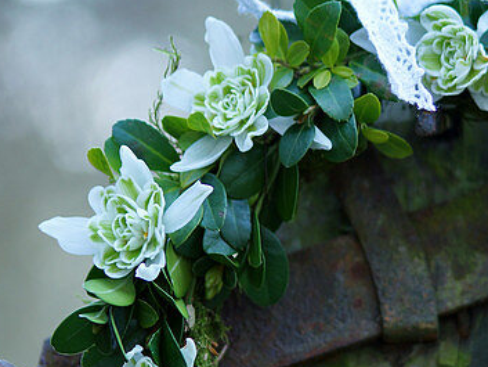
Q: Wider than 1.1 in? I mean the rusty metal bracket located at column 390, row 252.
1: Yes 2: No
A: 2
Q: Work out how far the rusty metal bracket located at column 390, row 252 is from the camera's viewpoint.
1: 12 in 2: 6 in 3: 24 in 4: 46 in
A: 1
